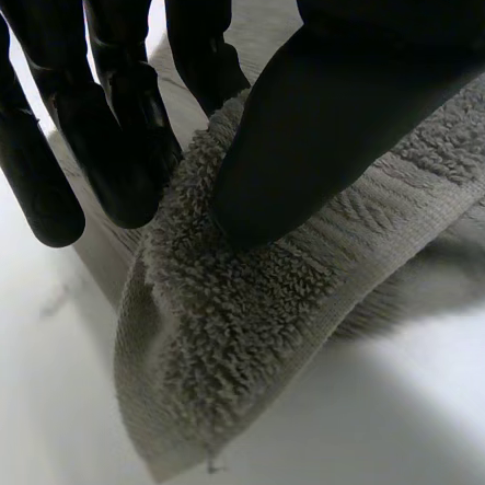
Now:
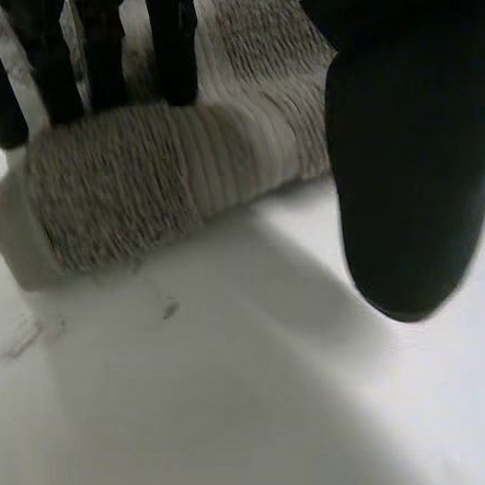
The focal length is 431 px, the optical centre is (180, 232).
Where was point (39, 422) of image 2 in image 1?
[77, 353]
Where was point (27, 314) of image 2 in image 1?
[56, 283]
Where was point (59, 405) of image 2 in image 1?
[89, 339]
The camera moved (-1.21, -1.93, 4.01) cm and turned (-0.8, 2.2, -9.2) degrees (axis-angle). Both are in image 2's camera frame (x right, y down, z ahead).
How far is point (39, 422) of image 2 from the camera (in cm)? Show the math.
In image 1: (77, 353)
Lens distortion: small
Without the rotation = (77, 353) rotated by (0.8, -2.2, 9.2) degrees = (42, 328)
Parallax in y = 328 - 422 = -94 px
Pixels from centre = 328 - 232 = 96 px
Depth = (focal length * move down - pixels from centre * move ahead) / parallax = (431 * (-1.93) - 96 * 4.01) / (-94) = (-831.83 - 384.96) / (-94) = -1216.79 / (-94) = 12.9 cm
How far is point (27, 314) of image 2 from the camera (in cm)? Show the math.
In image 1: (56, 283)
Lens distortion: small
Without the rotation = (56, 283) rotated by (0.8, -2.2, 9.2) degrees = (32, 255)
Parallax in y = 255 - 314 = -59 px
Pixels from centre = 255 - 232 = 23 px
Depth = (focal length * move down - pixels from centre * move ahead) / parallax = (431 * (-1.93) - 23 * 4.01) / (-59) = (-831.83 - 92.23) / (-59) = -924.06 / (-59) = 15.7 cm
